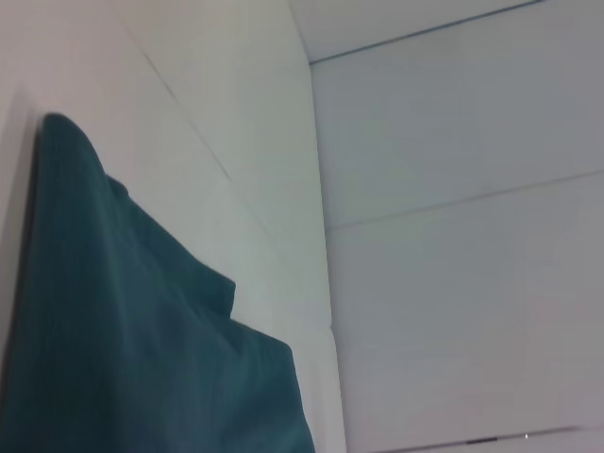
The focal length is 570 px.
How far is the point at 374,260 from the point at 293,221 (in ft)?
0.778

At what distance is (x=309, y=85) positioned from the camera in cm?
113.1

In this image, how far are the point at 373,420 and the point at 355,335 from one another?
133mm

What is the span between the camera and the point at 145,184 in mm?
371

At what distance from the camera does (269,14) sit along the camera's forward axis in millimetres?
878

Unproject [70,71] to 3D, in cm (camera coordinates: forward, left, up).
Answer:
(31.0, 12.0, 8.5)

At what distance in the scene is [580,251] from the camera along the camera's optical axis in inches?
34.69

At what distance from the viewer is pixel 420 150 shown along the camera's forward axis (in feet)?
3.412

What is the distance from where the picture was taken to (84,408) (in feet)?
0.724

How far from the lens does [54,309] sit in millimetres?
231

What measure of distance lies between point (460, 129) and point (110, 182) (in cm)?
83.1

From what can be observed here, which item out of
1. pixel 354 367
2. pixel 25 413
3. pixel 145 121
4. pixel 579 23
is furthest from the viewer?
pixel 579 23

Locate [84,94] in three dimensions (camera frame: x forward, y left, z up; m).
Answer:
(0.319, 0.116, 0.075)

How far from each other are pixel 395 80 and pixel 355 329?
1.641 ft

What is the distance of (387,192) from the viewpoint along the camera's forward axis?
102.5 cm

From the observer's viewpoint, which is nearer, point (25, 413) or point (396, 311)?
point (25, 413)

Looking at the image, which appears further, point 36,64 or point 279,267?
point 279,267

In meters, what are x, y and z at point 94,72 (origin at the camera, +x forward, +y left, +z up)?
(0.335, 0.116, 0.092)

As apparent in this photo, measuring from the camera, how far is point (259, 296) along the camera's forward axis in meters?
0.565

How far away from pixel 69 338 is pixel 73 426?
0.033m

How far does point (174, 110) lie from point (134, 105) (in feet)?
0.221

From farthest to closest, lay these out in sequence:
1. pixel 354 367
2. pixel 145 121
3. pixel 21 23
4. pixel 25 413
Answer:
1. pixel 354 367
2. pixel 145 121
3. pixel 21 23
4. pixel 25 413

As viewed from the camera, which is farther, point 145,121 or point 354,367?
point 354,367
